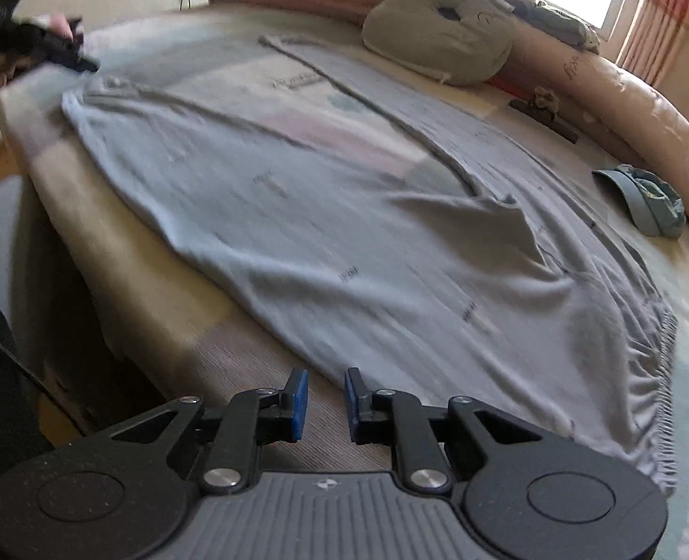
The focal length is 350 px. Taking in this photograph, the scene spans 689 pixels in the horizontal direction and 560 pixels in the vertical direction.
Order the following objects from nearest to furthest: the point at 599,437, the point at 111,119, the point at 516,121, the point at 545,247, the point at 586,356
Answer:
the point at 599,437, the point at 586,356, the point at 545,247, the point at 111,119, the point at 516,121

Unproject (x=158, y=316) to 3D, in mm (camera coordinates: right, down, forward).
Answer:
(-115, 21, 194)

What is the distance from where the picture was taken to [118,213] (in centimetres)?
23.6

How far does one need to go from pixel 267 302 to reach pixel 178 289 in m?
0.060

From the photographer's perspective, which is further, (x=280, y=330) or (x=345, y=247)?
(x=345, y=247)

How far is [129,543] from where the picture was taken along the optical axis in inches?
1.34

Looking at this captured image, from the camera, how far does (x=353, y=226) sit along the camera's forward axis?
260 millimetres

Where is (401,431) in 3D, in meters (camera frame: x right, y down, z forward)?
(0.013, 0.034, 0.074)

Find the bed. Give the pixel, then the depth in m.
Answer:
(118, 274), 0.208 m

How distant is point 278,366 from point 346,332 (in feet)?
0.144

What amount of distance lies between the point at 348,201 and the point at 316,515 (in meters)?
0.251

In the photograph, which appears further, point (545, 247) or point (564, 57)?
point (564, 57)

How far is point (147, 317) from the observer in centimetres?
19.4

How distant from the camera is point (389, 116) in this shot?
41.4 cm

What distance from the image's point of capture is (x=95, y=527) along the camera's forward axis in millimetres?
34

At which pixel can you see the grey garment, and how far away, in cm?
[339, 236], 25.1 cm

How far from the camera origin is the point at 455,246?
0.268 metres

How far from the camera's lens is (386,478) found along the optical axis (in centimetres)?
5.8
